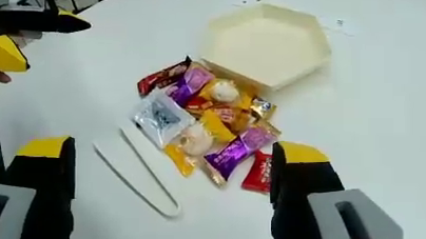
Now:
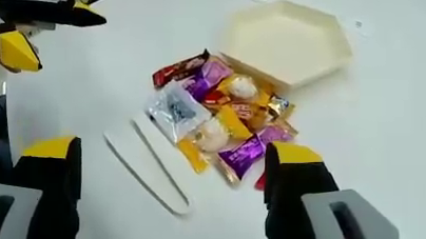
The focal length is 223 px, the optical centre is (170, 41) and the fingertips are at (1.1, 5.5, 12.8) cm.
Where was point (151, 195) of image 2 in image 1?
[140, 198]
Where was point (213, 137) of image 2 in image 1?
[198, 141]
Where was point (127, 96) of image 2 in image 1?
[113, 105]
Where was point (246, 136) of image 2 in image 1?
[229, 138]
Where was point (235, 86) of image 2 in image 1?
[217, 91]
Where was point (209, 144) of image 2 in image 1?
[194, 148]
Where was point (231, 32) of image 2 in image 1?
[212, 37]
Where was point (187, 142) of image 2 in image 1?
[172, 147]
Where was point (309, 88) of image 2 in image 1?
[290, 89]
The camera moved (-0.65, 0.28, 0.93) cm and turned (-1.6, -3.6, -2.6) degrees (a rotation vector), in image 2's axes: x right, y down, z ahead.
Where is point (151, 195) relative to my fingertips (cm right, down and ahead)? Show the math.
In image 1: (140, 198)
Lens distortion: too large to triangulate
Depth by eye ~ 18.8 cm
Right of the camera ~ -1.9 cm
Down from the camera ~ 15.7 cm
Offset = (right, down, depth) - fingertips = (-1.9, 15.7, 18.8) - (1.1, 5.5, 12.8) = (-3.0, 10.2, 6.0) cm
Would closing now pinch that exact spot? no
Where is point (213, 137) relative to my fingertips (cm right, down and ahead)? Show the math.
In image 1: (198, 141)
Lens distortion: too large to triangulate
Depth by eye ~ 21.5 cm
Right of the camera ~ 4.5 cm
Down from the camera ~ 10.0 cm
Offset = (right, down, depth) - fingertips = (4.5, 10.0, 21.5) - (1.1, 5.5, 12.8) = (3.4, 4.5, 8.7) cm
Would closing now pinch that exact spot? no
